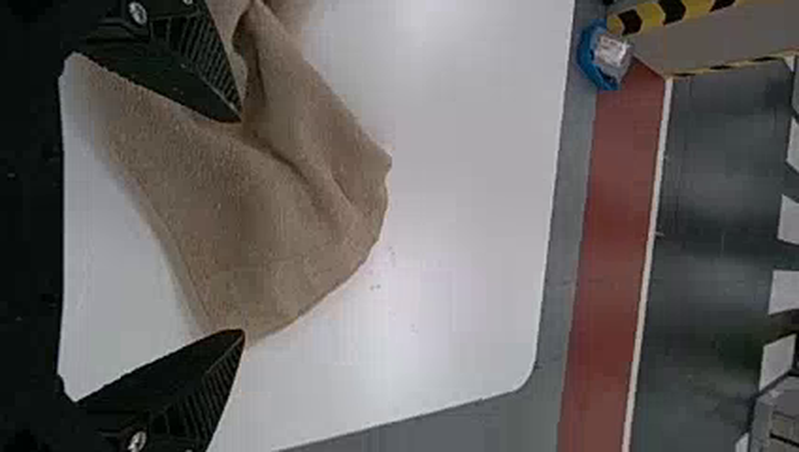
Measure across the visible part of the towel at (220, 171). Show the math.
Physical size ≈ 15.3 cm
Opposite edges: (146, 214), (341, 103)
Apparent size = √((341 - 146)² + (214 - 103)²) = 224 px
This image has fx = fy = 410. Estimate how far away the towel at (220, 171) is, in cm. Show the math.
Depth = focal length · physical size / apparent size = 410 · 15.3 / 224 = 28.0 cm
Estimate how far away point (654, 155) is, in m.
2.675
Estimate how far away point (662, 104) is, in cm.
268.7
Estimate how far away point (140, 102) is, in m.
0.249
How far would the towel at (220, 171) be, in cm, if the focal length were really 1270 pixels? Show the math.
Depth = focal length · physical size / apparent size = 1270 · 15.3 / 224 = 86.7 cm
